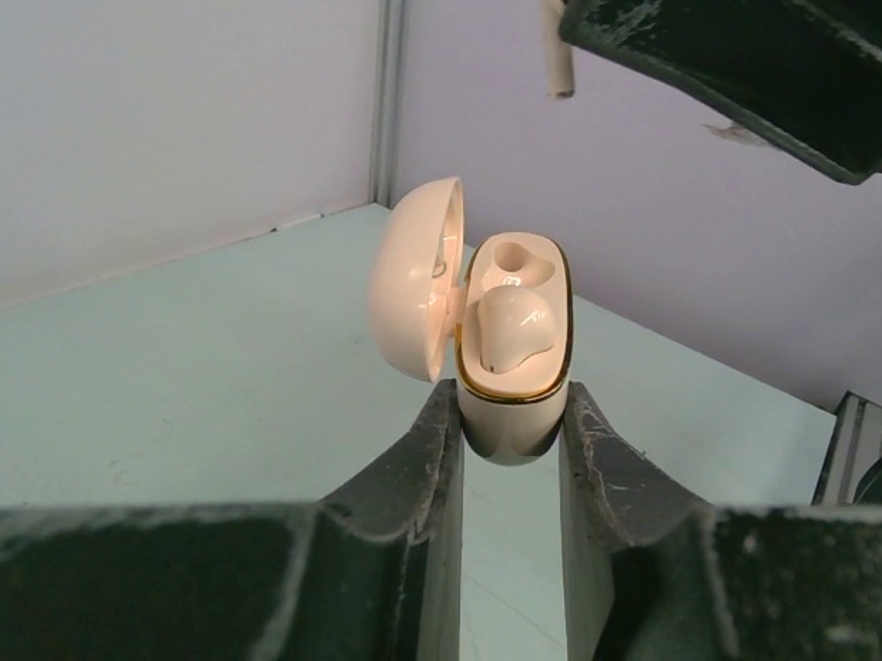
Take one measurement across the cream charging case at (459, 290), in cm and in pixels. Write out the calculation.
True span ≈ 4.8 cm
Endpoints: (389, 219), (565, 398)
Span in the image = √((565 − 389)² + (398 − 219)²) = 251 px
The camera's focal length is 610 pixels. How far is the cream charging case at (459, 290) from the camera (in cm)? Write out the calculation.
Depth = focal length × true span / span in the image = 610 × 4.8 / 251 = 11.7 cm
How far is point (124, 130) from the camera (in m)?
0.614
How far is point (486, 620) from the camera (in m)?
0.401
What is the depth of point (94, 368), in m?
0.530
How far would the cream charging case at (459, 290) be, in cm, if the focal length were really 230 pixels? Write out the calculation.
Depth = focal length × true span / span in the image = 230 × 4.8 / 251 = 4.4 cm
